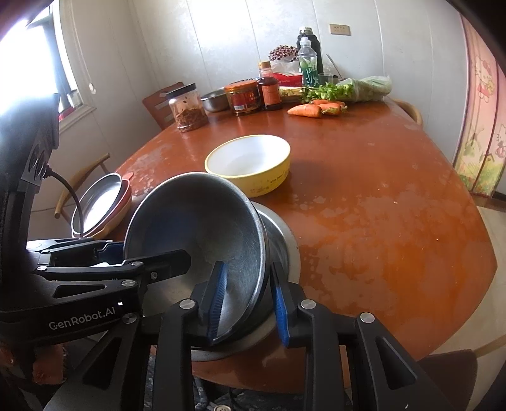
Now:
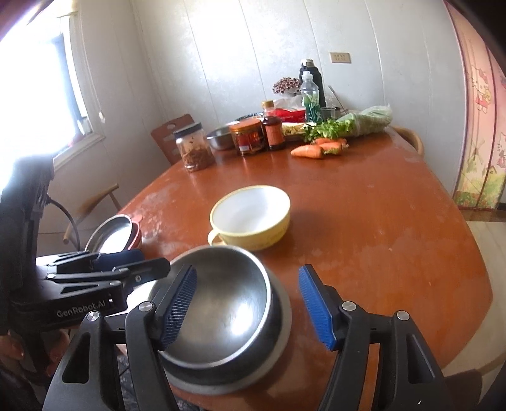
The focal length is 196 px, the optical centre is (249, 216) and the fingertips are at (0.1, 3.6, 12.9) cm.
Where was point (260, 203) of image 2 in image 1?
[258, 151]
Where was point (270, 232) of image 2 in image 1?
[270, 175]
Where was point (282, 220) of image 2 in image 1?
[282, 163]
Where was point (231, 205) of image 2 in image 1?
[227, 153]
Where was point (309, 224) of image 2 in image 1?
[309, 174]
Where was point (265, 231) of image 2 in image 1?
[264, 173]
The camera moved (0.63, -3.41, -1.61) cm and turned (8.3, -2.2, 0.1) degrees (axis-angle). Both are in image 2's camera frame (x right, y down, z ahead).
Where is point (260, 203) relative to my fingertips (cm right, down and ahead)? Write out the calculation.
In image 1: (258, 151)
Lens distortion: too large to triangulate
Estimated depth ≈ 31.0 cm
Right of the camera = (x - centre x) × depth / focal length = (260 - 249) × 31.0 / 196 = 1.7 cm
Down from the camera = (y - centre y) × depth / focal length = (203 - 216) × 31.0 / 196 = -2.1 cm
Offset = (right, down, depth) - fingertips = (1.7, -2.1, 31.0) - (0.1, 3.6, 12.9) = (1.6, -5.7, 18.1) cm
Between the fingers? no
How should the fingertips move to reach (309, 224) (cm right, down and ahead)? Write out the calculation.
In image 1: (309, 174)
Lens distortion: too large to triangulate
Estimated depth ≈ 28.3 cm
Right of the camera ≈ 9.0 cm
Down from the camera ≈ 1.3 cm
Offset = (right, down, depth) - fingertips = (9.0, 1.3, 28.3) - (0.1, 3.6, 12.9) = (8.9, -2.3, 15.4) cm
Between the fingers? no
